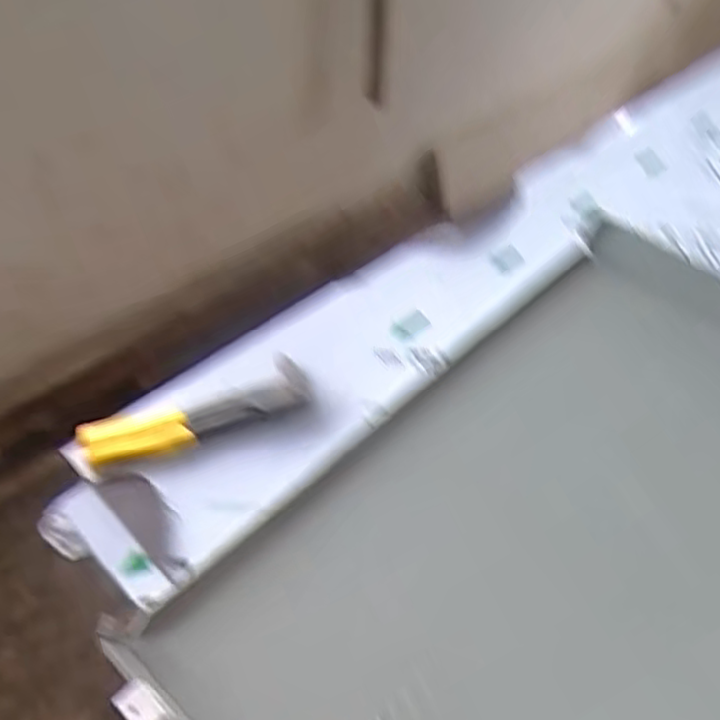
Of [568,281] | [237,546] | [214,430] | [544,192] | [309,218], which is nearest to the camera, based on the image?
[237,546]

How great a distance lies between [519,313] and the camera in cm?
88.7

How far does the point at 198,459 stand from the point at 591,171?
766 millimetres

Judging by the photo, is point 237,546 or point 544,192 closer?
point 237,546

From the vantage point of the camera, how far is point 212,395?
0.791 m

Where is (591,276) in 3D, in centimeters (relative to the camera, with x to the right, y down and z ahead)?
(29.8, -10.7, 89.8)

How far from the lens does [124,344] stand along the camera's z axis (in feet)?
5.577

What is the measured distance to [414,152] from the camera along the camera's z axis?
2.153 metres

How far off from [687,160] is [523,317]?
506mm

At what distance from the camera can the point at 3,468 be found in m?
1.537

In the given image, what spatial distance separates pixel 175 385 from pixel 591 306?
19.98 inches

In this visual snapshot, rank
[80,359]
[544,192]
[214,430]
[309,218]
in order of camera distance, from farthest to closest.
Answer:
[309,218] → [80,359] → [544,192] → [214,430]

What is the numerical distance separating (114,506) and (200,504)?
0.092 m

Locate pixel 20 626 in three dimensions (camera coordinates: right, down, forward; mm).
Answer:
(-686, 537, 1410)

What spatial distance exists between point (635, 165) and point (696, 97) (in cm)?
29.7

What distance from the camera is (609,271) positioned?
0.897 meters

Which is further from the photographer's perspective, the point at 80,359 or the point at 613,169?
the point at 80,359

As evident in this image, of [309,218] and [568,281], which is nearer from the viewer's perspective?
[568,281]

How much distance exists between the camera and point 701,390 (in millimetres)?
881

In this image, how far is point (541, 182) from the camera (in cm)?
107.7

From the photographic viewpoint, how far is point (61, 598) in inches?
56.52

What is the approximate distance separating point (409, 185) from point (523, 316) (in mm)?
1477

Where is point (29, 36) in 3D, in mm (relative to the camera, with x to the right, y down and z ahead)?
(-217, -212, 458)
